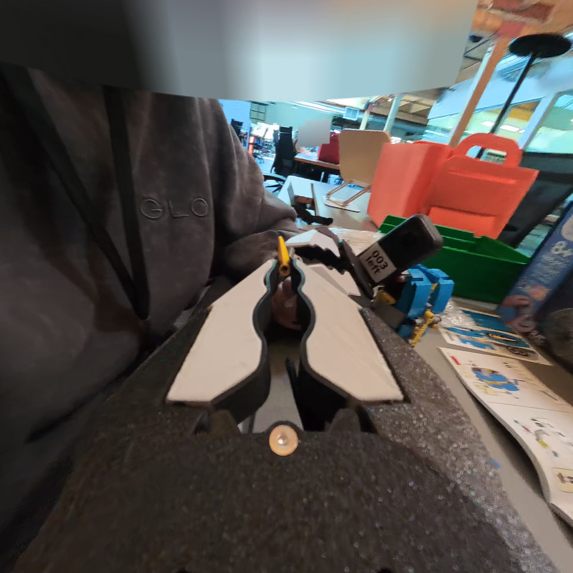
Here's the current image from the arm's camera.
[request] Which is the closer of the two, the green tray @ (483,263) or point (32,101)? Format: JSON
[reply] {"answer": "point (32,101)"}
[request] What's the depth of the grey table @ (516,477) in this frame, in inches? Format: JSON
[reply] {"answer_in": 8.6}
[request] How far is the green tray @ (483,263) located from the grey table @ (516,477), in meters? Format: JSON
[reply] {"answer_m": 0.382}
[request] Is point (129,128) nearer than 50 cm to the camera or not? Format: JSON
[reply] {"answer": true}
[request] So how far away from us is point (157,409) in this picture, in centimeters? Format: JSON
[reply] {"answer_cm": 6.1}
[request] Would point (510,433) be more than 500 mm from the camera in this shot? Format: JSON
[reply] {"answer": false}
